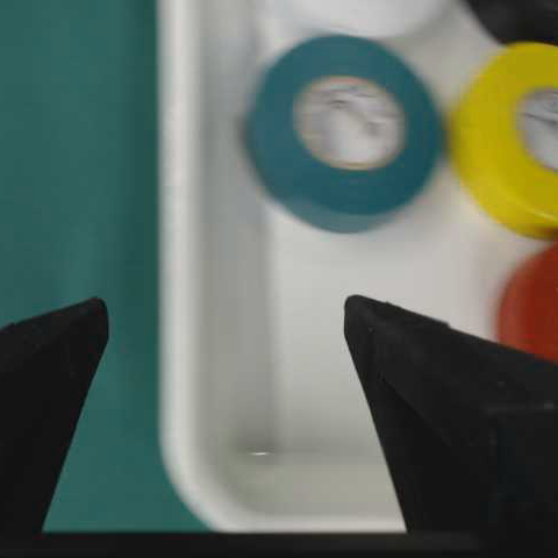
the blue roll located at (344, 122) camera distance (inches): 11.2
lens-to-yellow tape roll located at (530, 122) distance (inches): 11.8
the blue roll located at (344, 122) aperture needed (inches): 2.6
